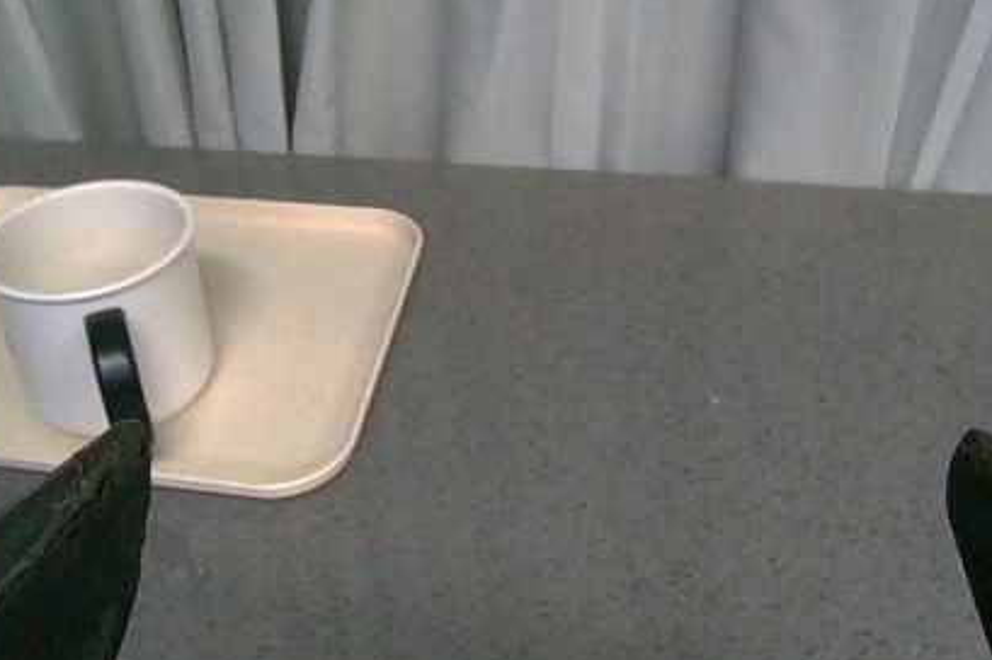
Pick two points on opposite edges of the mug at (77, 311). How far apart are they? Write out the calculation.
Real size ≈ 8.5 cm
Opposite edges: (2, 329), (201, 284)
Size in pixels = √((201 − 2)² + (329 − 284)²) = 204 px
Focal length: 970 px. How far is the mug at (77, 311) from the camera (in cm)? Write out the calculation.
Depth = focal length × real size ÷ size in pixels = 970 × 8.5 ÷ 204 = 40.4 cm
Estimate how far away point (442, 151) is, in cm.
68.3
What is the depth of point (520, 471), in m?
0.427
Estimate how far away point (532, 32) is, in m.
0.594
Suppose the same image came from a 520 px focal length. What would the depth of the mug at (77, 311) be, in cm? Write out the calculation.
Depth = focal length × real size ÷ size in pixels = 520 × 8.5 ÷ 204 = 21.7 cm
